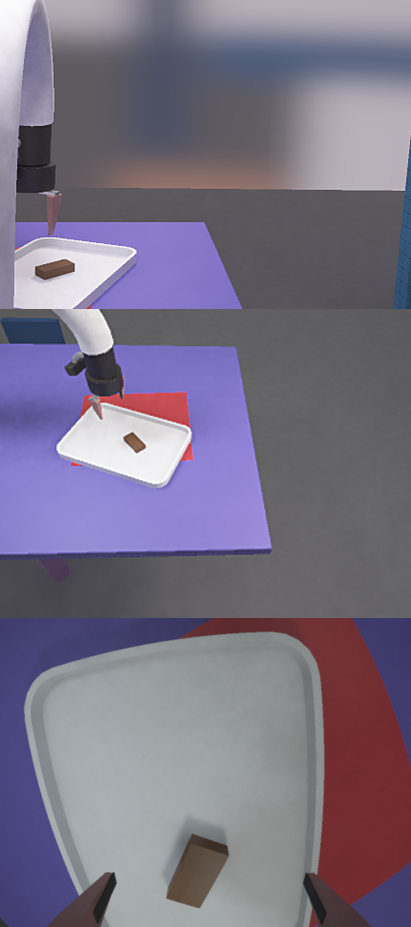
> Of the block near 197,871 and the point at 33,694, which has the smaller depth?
the point at 33,694
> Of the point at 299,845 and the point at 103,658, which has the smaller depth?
the point at 103,658
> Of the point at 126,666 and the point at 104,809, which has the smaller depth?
the point at 126,666
